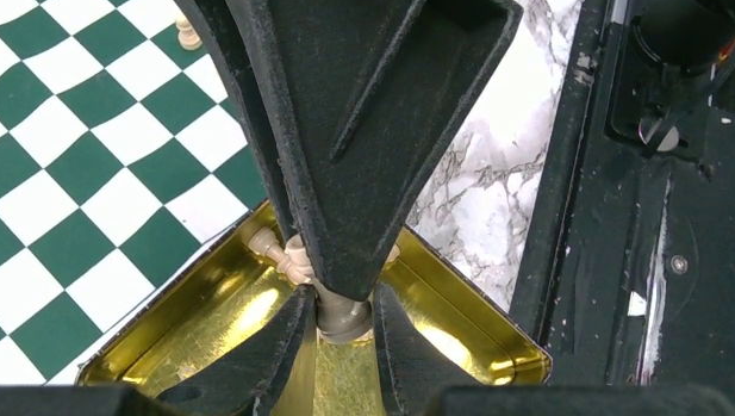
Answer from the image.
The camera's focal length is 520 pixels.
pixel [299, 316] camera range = 11 cm.
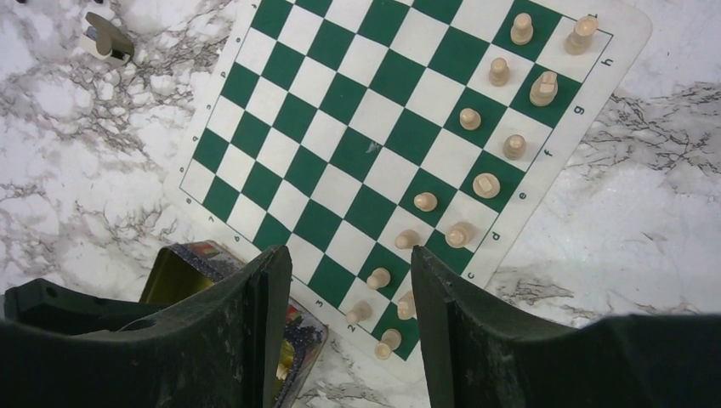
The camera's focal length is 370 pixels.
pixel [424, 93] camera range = 31 cm.
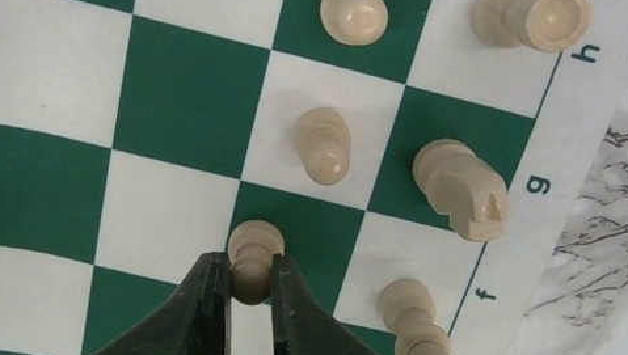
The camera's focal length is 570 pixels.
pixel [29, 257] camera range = 16 cm.
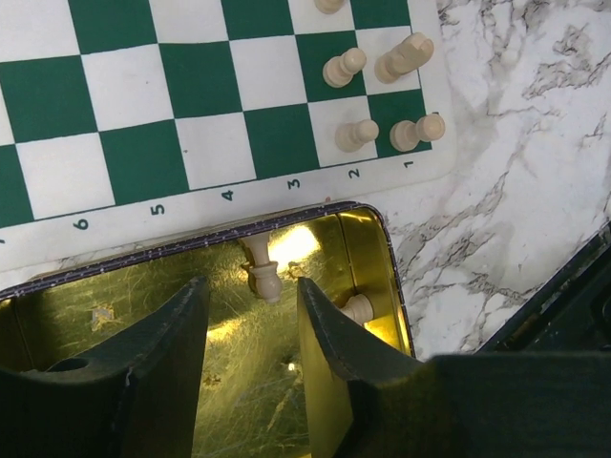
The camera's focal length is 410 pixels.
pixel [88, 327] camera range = 19 cm.
